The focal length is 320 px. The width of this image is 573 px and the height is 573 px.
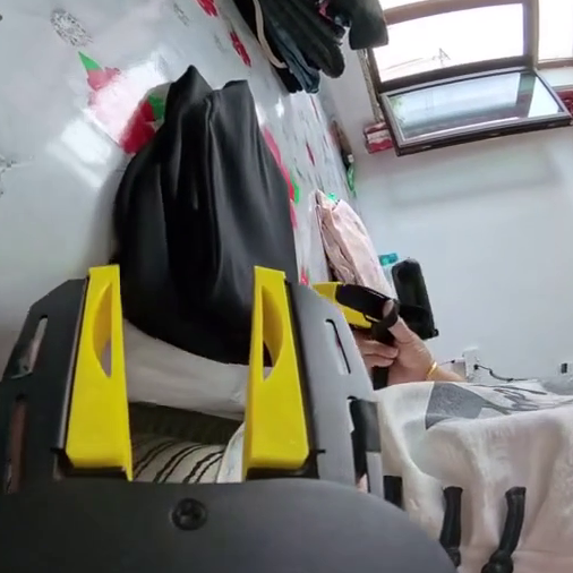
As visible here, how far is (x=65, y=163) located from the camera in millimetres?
129

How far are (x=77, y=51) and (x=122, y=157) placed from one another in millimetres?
81

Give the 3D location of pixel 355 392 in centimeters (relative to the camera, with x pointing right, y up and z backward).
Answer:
(1.9, -2.8, -8.4)

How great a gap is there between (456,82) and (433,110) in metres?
0.260

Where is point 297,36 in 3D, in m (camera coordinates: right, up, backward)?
(0.061, 0.563, -0.608)

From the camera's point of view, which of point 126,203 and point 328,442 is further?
point 126,203

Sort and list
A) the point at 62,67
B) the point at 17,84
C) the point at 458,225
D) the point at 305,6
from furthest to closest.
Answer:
the point at 458,225 → the point at 305,6 → the point at 62,67 → the point at 17,84

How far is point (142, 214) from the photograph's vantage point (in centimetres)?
16.0

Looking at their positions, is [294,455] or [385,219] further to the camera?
[385,219]

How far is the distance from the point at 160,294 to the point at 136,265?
22mm

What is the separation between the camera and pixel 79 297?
85 mm

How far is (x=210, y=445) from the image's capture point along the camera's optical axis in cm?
29.3

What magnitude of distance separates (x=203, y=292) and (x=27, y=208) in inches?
4.17

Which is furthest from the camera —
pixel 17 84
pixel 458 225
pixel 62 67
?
pixel 458 225

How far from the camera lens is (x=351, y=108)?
1.963 meters

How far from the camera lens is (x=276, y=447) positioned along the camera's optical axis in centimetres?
6.7

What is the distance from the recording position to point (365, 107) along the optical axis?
6.394 feet

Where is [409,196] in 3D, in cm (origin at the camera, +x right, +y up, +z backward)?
(81.6, 55.7, -200.0)

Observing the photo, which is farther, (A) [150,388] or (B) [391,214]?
(B) [391,214]

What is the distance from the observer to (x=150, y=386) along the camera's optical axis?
0.209m

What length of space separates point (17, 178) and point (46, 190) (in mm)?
17

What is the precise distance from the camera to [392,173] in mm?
2060

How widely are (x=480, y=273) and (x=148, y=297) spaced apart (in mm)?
2033
